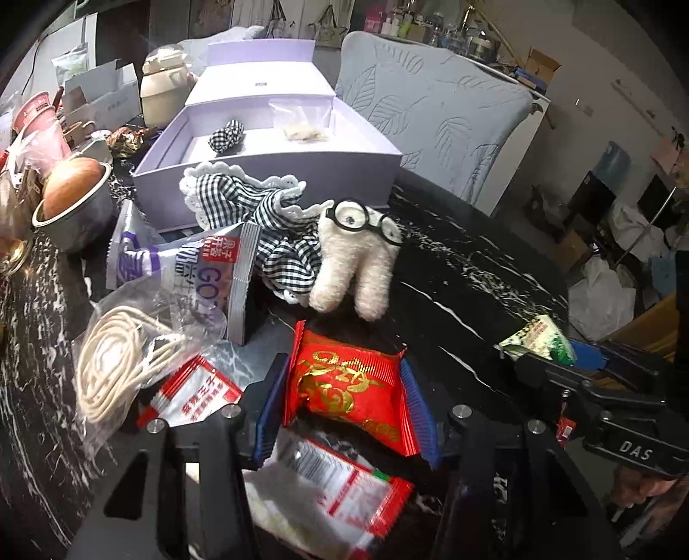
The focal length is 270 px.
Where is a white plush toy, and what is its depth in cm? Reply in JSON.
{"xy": [360, 240], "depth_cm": 13.2}
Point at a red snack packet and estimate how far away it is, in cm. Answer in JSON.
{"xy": [340, 381], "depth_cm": 9.6}
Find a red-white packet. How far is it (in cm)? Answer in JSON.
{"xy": [197, 390], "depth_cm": 11.5}
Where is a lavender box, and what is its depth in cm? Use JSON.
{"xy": [247, 78], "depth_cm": 30.4}
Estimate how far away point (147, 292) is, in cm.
11.3
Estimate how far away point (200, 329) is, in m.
0.125
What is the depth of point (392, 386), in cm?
10.3
